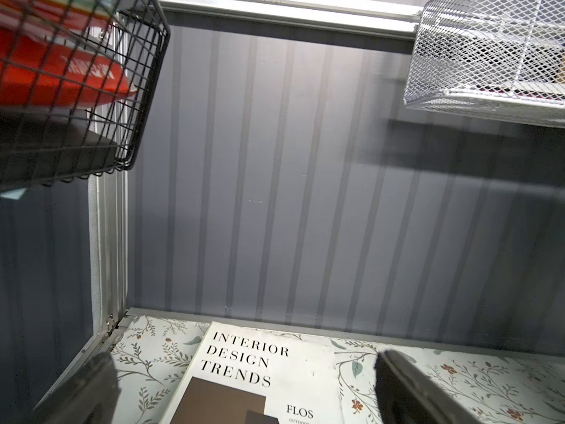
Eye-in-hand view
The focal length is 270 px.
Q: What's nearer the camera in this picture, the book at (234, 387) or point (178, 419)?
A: Point (178, 419)
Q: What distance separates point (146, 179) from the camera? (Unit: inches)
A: 16.3in
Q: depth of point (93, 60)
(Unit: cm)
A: 9.5cm
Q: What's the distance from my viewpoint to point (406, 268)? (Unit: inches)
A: 19.7in
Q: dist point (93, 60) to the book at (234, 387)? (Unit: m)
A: 0.297m
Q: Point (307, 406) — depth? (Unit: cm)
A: 27.9cm
